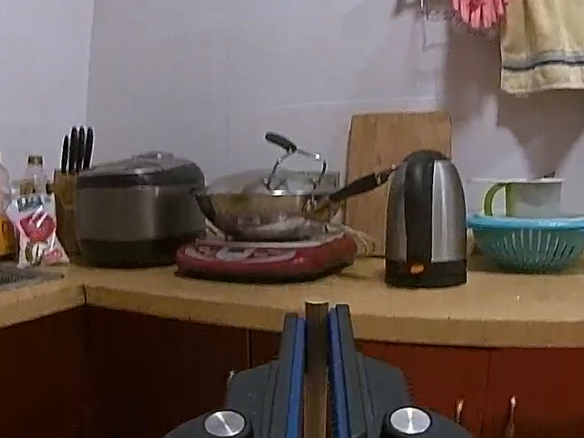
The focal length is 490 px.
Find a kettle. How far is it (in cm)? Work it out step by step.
Position in the image: (424, 247)
Endpoints: (386, 219), (465, 219)
Span in pixels = 465 - 386 = 79 px
Physical span ~ 14.0 cm
Distance = focal length * physical span / span in pixels = 490 * 14.0 / 79 = 86.8 cm
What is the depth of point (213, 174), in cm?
139.2
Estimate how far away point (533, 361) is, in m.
0.598
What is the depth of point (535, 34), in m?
0.997
